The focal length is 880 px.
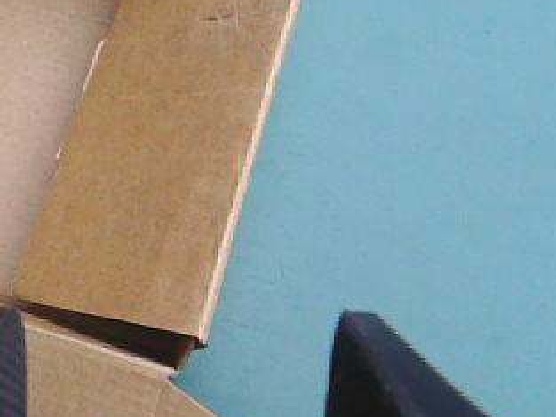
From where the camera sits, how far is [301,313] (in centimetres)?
39.7

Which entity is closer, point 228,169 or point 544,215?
point 228,169

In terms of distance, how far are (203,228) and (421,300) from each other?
0.147 metres

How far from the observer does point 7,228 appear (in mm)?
367

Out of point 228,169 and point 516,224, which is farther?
point 516,224

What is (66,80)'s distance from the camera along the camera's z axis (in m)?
0.400

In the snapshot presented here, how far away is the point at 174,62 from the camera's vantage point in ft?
1.123

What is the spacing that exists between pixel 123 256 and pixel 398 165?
0.519ft

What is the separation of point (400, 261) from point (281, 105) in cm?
9.0

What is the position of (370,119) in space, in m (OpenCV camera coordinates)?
(0.044, -0.043, 0.425)

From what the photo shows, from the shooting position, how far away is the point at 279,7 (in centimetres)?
31.7

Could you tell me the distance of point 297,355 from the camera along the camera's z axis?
1.288 feet

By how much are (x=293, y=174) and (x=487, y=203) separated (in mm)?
90

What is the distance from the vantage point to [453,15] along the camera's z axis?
44.4 centimetres

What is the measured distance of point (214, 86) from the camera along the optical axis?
0.321m

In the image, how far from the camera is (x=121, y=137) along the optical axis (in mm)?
346

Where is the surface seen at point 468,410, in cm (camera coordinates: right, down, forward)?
(1.9, 2.1, 9.7)

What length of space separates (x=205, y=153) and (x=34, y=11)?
15.2 cm

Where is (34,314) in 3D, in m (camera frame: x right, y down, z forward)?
(-0.096, 0.042, 0.342)

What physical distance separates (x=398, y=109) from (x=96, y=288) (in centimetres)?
18.2
